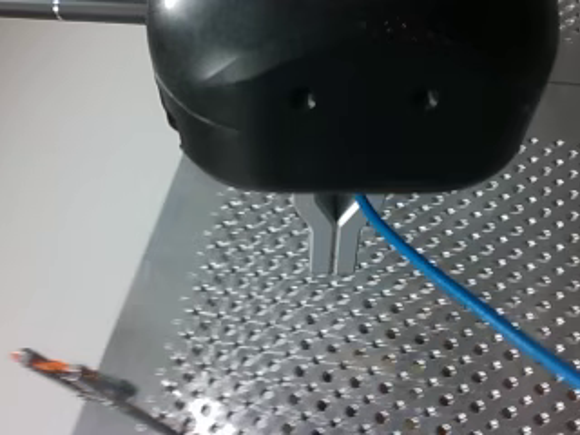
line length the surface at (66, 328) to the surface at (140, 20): 0.407 meters
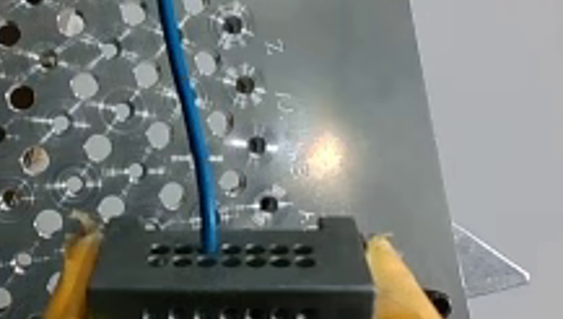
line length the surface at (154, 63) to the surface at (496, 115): 0.129 meters
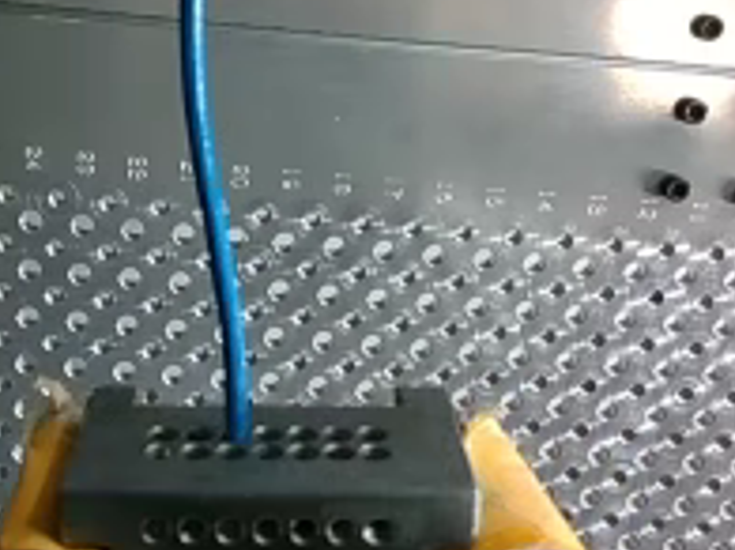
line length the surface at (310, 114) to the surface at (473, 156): 0.065 meters
